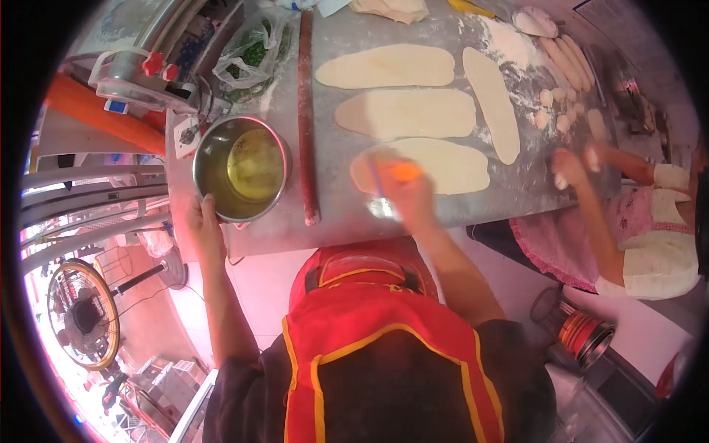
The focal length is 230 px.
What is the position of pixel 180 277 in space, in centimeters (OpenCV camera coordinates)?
(-137.3, 38.7, 118.8)

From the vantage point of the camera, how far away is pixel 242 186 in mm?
364

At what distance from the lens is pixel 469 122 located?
46.1 centimetres

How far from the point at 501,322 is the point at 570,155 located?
492 millimetres

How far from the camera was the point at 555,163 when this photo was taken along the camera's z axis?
0.452m

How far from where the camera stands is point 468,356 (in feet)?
0.615

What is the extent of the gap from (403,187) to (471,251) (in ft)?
4.314

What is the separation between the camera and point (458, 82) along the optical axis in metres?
0.441

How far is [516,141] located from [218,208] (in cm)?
70.1

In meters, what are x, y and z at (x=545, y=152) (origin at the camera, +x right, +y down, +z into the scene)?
(0.516, -0.210, 0.488)

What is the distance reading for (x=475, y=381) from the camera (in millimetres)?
159

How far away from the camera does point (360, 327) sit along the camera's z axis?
7.87 inches

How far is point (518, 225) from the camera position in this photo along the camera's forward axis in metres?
0.762

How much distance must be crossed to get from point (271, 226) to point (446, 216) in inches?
15.94

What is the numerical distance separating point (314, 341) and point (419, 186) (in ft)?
0.837

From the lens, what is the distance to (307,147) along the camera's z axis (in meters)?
0.434

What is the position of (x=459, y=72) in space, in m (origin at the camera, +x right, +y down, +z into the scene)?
(0.225, -0.377, 0.435)

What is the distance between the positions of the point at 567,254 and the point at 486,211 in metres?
0.381
